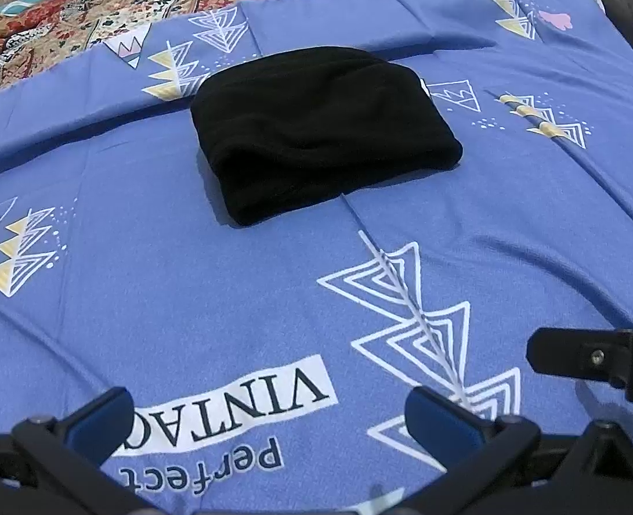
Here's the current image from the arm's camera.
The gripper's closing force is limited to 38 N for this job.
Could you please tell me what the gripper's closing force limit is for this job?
The closing force limit is 38 N.
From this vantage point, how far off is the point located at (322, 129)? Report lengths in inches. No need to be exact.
approx. 14in
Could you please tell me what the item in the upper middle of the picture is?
It is a folded piece of black fabric, possibly a garment.
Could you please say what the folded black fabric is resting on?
A blue patterned sheet.
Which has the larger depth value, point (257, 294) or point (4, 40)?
point (4, 40)
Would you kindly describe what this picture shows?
A folded black fabric item lies on a blue sheet printed with white and yellow triangles and some lettering, with dark gripper parts visible at the lower and right edges.
